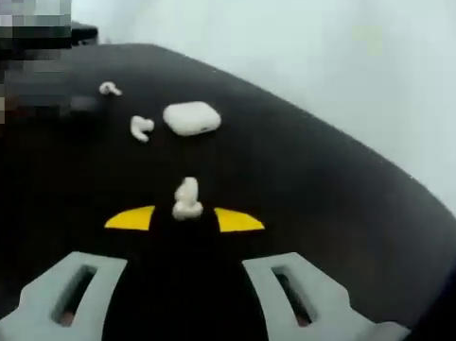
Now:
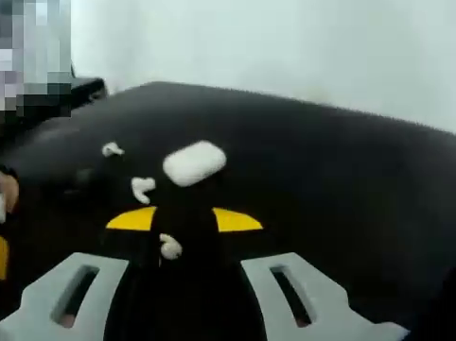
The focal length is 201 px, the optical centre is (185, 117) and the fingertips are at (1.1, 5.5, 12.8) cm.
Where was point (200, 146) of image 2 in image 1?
[198, 105]
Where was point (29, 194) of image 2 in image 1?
[20, 113]
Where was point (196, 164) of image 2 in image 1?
[194, 119]
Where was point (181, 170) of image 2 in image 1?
[179, 121]
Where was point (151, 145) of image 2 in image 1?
[149, 95]
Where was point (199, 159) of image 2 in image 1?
[196, 115]
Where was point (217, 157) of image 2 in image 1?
[213, 117]
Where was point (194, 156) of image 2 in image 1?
[192, 112]
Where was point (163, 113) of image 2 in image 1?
[160, 72]
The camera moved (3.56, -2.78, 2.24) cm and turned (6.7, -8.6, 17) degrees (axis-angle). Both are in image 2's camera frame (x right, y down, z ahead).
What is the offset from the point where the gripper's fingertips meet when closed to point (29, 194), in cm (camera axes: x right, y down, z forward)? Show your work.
Same point in image 1: (20, 113)
Lens distortion: too large to triangulate
Estimated depth ≈ 19.2 cm
Right of the camera ≈ -20.7 cm
Down from the camera ≈ 10.2 cm
From the fingertips = (right, down, depth) - fingertips = (-20.7, 10.2, 19.2) - (1.1, 5.5, 12.8) = (-21.8, 4.7, 6.4) cm
Between the fingers? no
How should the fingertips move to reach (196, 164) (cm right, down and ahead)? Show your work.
Same point in image 1: (194, 119)
Lens distortion: small
With the camera's turn undone = (194, 119) rotated by (-6.7, 8.6, -17) degrees = (228, 135)
Parallax in x = 228 - 196 = 32 px
Pixels from centre = 228 - 185 = 43 px
Depth = (focal length · move right - pixels from centre · move ahead) / parallax = (201 · 3.56 - 43 · 2.24) / 32 = (715.56 - 96.32) / 32 = 619.24 / 32 = 19.4 cm
Right of the camera ≈ 1.1 cm
Down from the camera ≈ 4.7 cm
From the fingertips = (right, down, depth) - fingertips = (1.1, 4.7, 19.4) - (1.1, 5.5, 12.8) = (0.0, -0.8, 6.6) cm
Between the fingers? no
